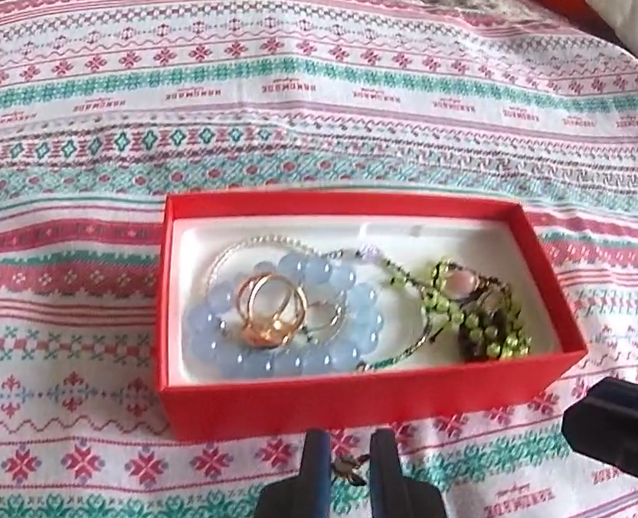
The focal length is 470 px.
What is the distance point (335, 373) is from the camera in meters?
0.17

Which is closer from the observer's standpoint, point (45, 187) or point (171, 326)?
point (171, 326)

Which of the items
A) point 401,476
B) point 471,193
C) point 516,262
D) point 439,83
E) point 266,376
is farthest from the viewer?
point 439,83

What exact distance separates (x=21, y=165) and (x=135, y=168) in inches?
2.91

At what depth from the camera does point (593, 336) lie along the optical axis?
253 millimetres

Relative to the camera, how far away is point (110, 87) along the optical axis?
1.059 feet

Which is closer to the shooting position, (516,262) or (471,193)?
(516,262)

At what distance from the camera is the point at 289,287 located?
0.635ft

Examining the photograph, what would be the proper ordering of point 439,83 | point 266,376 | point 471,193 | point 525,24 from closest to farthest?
1. point 266,376
2. point 471,193
3. point 439,83
4. point 525,24

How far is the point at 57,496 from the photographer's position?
0.481ft

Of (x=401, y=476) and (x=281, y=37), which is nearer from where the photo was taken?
(x=401, y=476)

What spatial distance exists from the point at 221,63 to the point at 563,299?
0.30 metres

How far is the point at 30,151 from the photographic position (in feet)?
0.83

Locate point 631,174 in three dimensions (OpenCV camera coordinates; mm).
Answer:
(304, -95, 389)

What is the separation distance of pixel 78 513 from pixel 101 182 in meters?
0.18

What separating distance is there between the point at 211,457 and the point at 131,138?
0.20m

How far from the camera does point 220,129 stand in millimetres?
289

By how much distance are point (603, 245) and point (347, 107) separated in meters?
0.22

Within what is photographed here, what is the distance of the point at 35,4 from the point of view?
1.097 feet

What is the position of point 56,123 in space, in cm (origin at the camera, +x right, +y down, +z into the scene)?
(-17.6, -9.7, 27.5)

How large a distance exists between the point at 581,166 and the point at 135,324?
1.261ft

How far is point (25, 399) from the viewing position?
17.0 centimetres

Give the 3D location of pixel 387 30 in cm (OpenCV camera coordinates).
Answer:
(6.1, -21.8, 40.5)
